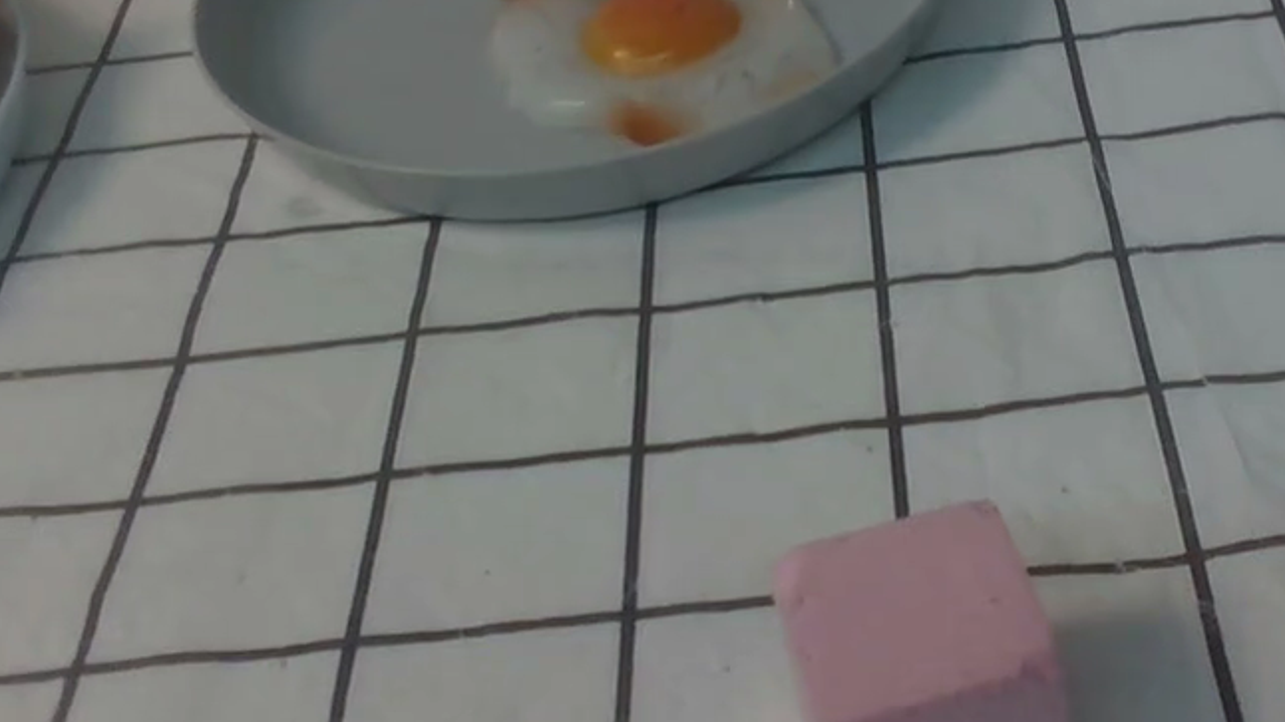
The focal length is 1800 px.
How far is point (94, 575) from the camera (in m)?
0.332
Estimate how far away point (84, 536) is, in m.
0.340
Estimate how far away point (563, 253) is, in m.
0.384
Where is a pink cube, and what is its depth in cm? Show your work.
Position in the image: (908, 595)
Endpoints: (807, 713), (1053, 649)
Apparent size = sqrt((1053 - 807)**2 + (713 - 649)**2) = 254 px
Physical size ~ 3.5 cm
Depth = focal length * physical size / apparent size = 1800 * 3.5 / 254 = 24.8 cm
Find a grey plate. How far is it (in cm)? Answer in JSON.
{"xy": [341, 4], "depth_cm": 46.9}
